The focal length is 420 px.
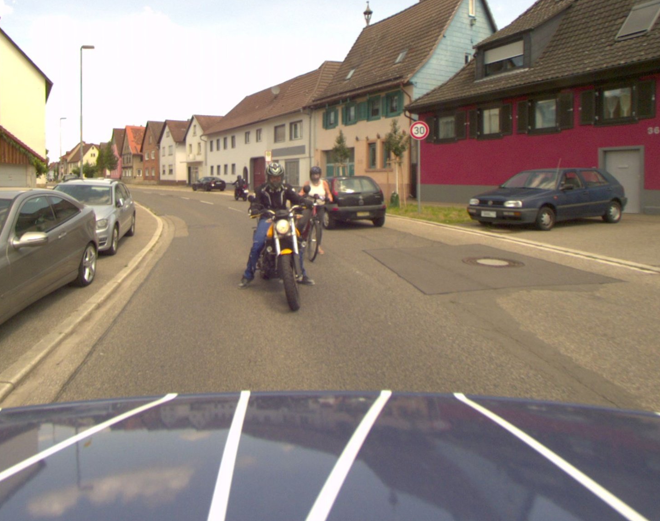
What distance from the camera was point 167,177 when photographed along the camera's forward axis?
5764 cm

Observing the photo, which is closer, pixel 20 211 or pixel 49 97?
pixel 20 211

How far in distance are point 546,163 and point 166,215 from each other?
48.6 ft

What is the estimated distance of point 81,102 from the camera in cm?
1789

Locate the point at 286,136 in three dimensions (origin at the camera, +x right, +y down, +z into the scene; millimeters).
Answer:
(-3456, -9370, 30654)

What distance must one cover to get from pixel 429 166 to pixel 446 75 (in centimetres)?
555

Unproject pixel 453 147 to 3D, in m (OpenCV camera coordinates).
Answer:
(5.18, -5.00, 19.00)

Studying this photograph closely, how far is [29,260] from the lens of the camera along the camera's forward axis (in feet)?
11.5

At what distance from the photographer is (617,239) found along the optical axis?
1027cm

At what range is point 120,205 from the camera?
8.14 metres

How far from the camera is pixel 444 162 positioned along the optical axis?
19.5 meters

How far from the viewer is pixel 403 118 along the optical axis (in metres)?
21.3

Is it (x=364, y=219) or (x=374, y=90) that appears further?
(x=374, y=90)

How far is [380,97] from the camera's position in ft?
73.6

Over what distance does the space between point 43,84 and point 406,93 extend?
19.7m

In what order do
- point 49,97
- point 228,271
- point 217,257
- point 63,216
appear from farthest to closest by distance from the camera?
point 49,97 > point 217,257 > point 228,271 > point 63,216

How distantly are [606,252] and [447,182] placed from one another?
1105cm

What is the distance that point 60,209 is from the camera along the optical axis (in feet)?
16.0

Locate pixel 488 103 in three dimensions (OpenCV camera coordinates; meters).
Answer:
(6.00, -6.21, 17.02)

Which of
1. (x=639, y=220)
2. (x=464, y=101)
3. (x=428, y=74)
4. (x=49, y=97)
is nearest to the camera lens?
(x=639, y=220)

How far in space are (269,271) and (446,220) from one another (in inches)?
375

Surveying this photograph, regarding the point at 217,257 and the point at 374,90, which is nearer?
the point at 217,257

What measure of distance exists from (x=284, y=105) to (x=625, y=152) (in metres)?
22.9
